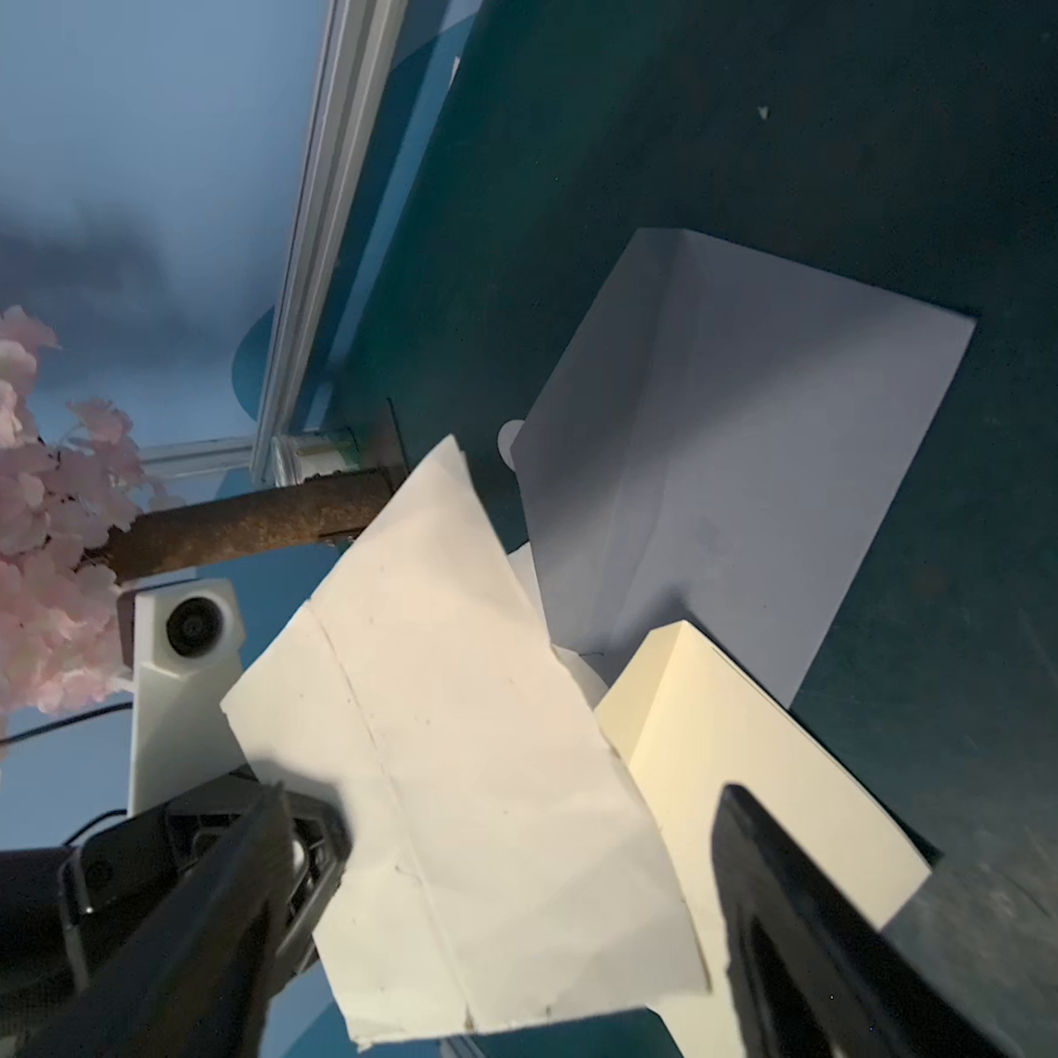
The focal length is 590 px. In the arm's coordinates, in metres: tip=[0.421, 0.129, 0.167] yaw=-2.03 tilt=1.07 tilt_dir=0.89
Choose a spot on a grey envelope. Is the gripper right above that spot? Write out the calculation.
Grey envelope: at (738, 402)
Where the gripper would land: (979, 612)
Offset right in the image ≈ -0.085 m
Offset up in the image ≈ 0.046 m
Image right, in the arm's axes = (cos(yaw), sin(yaw)) = (cos(-2.03), sin(-2.03)) = (-0.443, -0.896)
Image up, in the arm's axes = (-sin(yaw), cos(yaw)) = (0.896, -0.443)
Move = offset right × image right + offset up × image up = -0.085 × (-0.443, -0.896) + 0.046 × (0.896, -0.443) = (0.079, 0.056) m
New position = tip + move = (0.421, 0.129) + (0.079, 0.056) = (0.500, 0.185) m
Distance to move = √(0.079² + 0.056²) = 0.097 m
Lined up (within 0.02 m)? 0.097 ≥ 0.02, so no
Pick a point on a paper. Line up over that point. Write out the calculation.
Paper: at (509, 912)
Where the gripper would land: (979, 612)
Offset right in the image ≈ -0.030 m
Offset up in the image ≈ -0.056 m
Image right, in the arm's axes = (cos(yaw), sin(yaw)) = (cos(-2.03), sin(-2.03)) = (-0.443, -0.896)
Image up, in the arm's axes = (-sin(yaw), cos(yaw)) = (0.896, -0.443)
Move = offset right × image right + offset up × image up = -0.030 × (-0.443, -0.896) + (-0.056) × (0.896, -0.443) = (-0.037, 0.052) m
New position = tip + move = (0.421, 0.129) + (-0.037, 0.052) = (0.384, 0.181) m
Distance to move = √((-0.037)² + 0.052²) = 0.064 m
Already lined up (within 0.02 m)? 0.064 ≥ 0.02, so no
